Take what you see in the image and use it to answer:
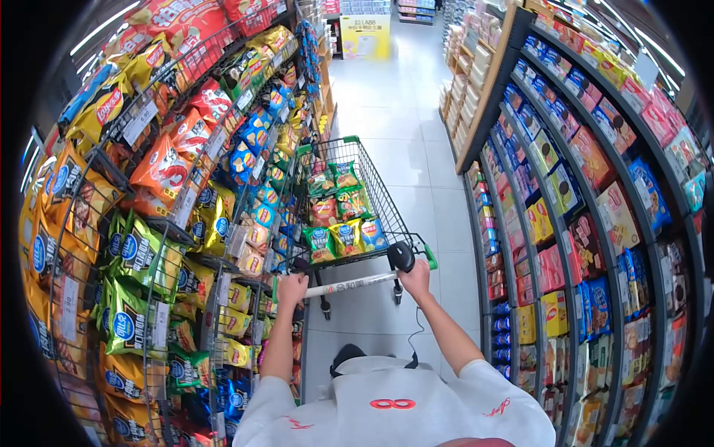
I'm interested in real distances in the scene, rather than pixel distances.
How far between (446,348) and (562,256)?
752 mm

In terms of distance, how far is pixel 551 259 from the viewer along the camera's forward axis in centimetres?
86.1

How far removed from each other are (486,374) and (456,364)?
0.347ft

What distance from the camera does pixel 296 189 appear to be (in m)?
1.422

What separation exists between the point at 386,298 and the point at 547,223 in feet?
3.852

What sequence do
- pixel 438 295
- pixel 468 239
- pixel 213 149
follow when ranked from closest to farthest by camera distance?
1. pixel 213 149
2. pixel 438 295
3. pixel 468 239

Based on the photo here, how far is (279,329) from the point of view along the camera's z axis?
1.648 ft

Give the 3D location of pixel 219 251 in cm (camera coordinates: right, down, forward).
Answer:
(-47.0, 8.3, 59.8)

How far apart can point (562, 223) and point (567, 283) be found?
27.5 cm

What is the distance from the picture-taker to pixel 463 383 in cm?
32.0

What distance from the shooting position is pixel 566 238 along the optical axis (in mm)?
734

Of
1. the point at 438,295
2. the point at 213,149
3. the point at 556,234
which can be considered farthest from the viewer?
the point at 438,295

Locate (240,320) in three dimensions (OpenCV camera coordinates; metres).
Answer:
(-0.559, 0.408, 0.807)

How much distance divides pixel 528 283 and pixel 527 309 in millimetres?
166

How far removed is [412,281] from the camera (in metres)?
0.613

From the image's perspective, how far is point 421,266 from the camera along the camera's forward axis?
0.631 meters

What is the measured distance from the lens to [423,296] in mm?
590

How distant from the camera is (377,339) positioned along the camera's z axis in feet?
4.903

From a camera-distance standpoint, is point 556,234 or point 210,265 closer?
point 210,265

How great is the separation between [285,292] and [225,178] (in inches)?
22.96

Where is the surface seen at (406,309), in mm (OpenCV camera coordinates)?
(251, 589, 1523)

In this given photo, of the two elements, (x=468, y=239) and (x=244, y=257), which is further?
(x=468, y=239)
